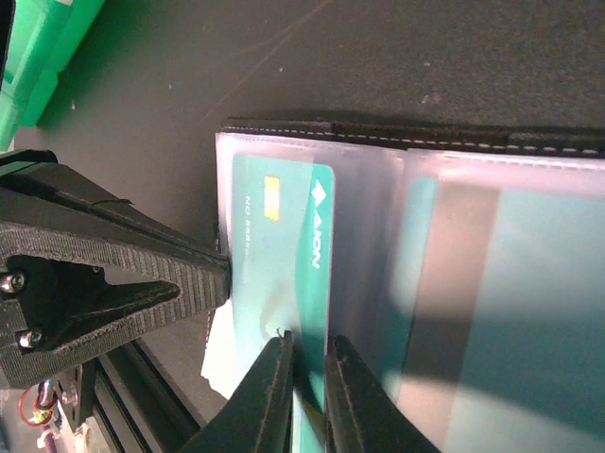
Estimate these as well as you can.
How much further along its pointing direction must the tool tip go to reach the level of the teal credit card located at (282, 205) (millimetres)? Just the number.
26
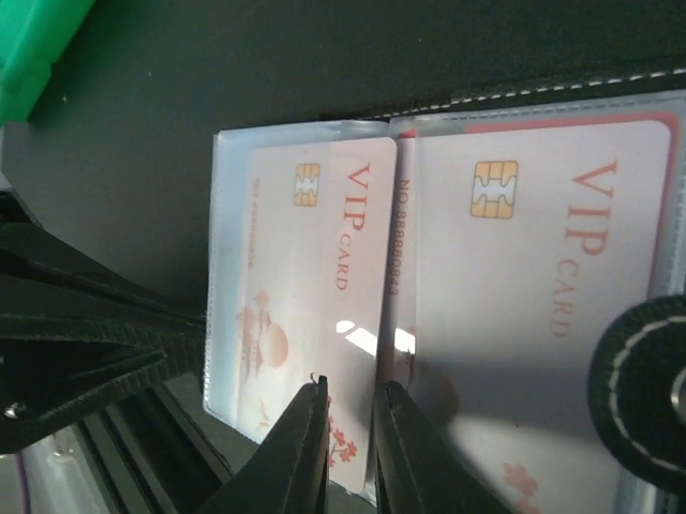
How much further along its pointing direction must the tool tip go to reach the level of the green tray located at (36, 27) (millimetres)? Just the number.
216
